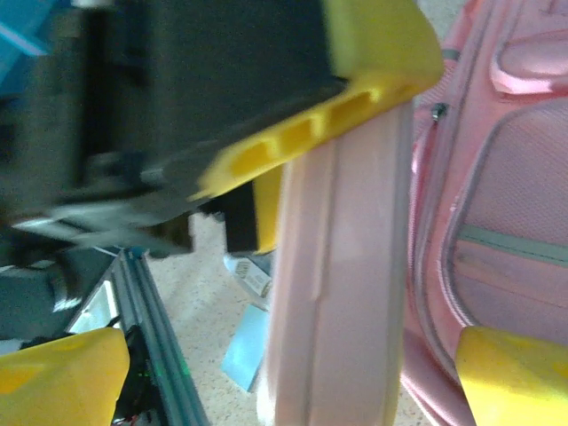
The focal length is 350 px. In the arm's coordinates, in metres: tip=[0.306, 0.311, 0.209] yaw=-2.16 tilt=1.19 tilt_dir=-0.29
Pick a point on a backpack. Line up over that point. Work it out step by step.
Backpack: pixel (506, 177)
Spot straight below the gripper: (437, 398)
Offset right in the image ≈ 0.067 m
Offset up in the image ≈ 0.099 m
Image right, in the arm's axes = (cos(yaw), sin(yaw)) = (cos(-2.16), sin(-2.16)) = (-0.556, -0.831)
Image up, in the arm's axes = (-sin(yaw), cos(yaw)) = (0.831, -0.556)
Move = offset right × image right + offset up × image up = 0.067 × (-0.556, -0.831) + 0.099 × (0.831, -0.556) = (0.045, -0.111) m
Target = tip + move = (0.306, 0.311) + (0.045, -0.111) = (0.351, 0.200) m
Length of the move = √(0.045² + (-0.111)²) = 0.120 m
Lined up to begin with (within 0.02 m)? 0.120 ≥ 0.02, so no
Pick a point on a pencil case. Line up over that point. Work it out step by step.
Pencil case: pixel (341, 293)
Spot straight below the gripper: (437, 398)
Offset right in the image ≈ 0.023 m, ignoring height (the point only appears left of the landing spot because of the viewpoint)
Offset up in the image ≈ 0.005 m
Image right, in the arm's axes = (cos(yaw), sin(yaw)) = (cos(-2.16), sin(-2.16)) = (-0.556, -0.831)
Image up, in the arm's axes = (-sin(yaw), cos(yaw)) = (0.831, -0.556)
Move = offset right × image right + offset up × image up = 0.023 × (-0.556, -0.831) + 0.005 × (0.831, -0.556) = (-0.009, -0.022) m
Target = tip + move = (0.306, 0.311) + (-0.009, -0.022) = (0.297, 0.289) m
Length of the move = √((-0.009)² + (-0.022)²) = 0.024 m
Lined up to begin with (within 0.02 m)? 0.024 ≥ 0.02, so no
